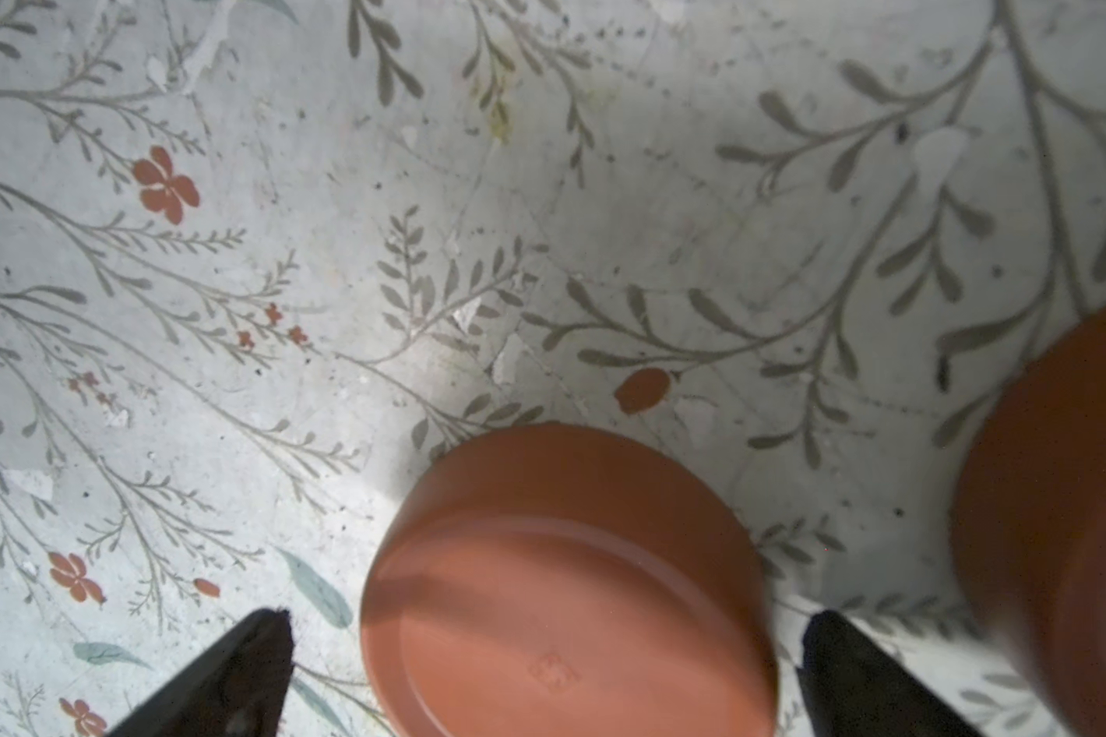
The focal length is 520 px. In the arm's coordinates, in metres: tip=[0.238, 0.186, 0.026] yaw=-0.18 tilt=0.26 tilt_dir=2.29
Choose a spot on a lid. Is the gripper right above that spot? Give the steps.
Lid: at (579, 666)
Spot straight below the gripper: (553, 642)
Offset right in the image ≈ 0.005 m
Offset up in the image ≈ 0.000 m
Image right, in the arm's axes = (cos(yaw), sin(yaw)) = (cos(-0.18), sin(-0.18)) = (0.984, -0.179)
Image up, in the arm's axes = (-sin(yaw), cos(yaw)) = (0.179, 0.984)
Move = offset right × image right + offset up × image up = 0.005 × (0.984, -0.179) + 0.000 × (0.179, 0.984) = (0.005, -0.001) m
New position = tip + move = (0.238, 0.186) + (0.005, -0.001) = (0.243, 0.185) m
Distance to move = √(0.005² + (-0.001)²) = 0.005 m
Lined up (within 0.02 m)? 0.005 < 0.02, so yes
